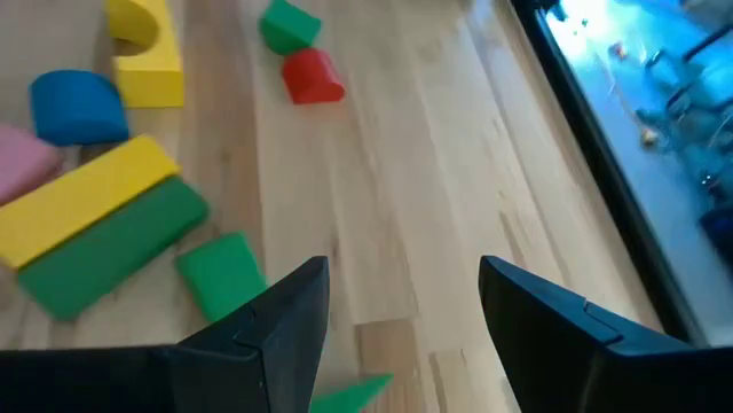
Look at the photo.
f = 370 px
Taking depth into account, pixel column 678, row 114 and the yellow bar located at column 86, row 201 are 365.8 cm apart.
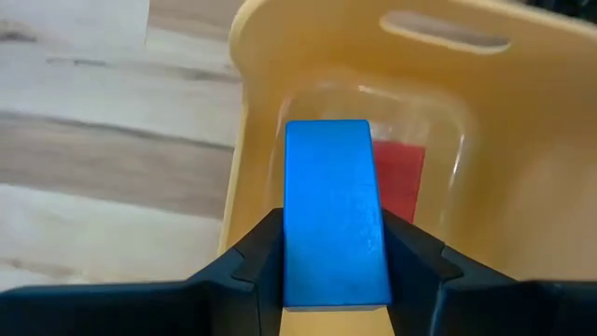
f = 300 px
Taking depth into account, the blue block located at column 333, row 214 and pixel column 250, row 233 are 2.5 cm apart.
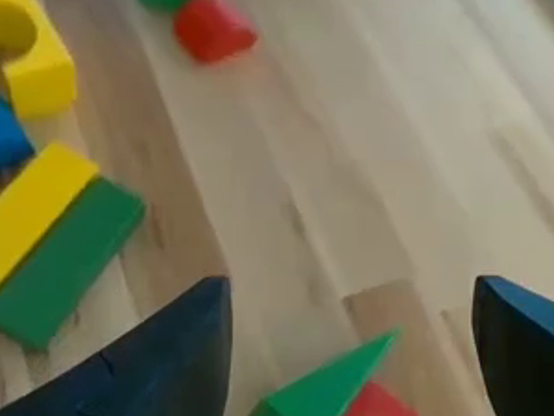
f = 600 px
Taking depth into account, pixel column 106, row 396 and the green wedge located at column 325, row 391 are 16.7 cm apart.
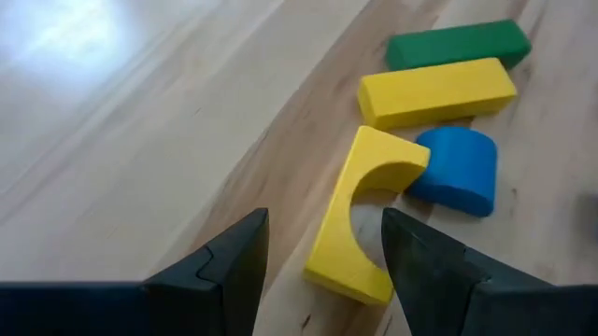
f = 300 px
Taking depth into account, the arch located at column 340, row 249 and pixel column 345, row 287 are 1.3 cm apart.
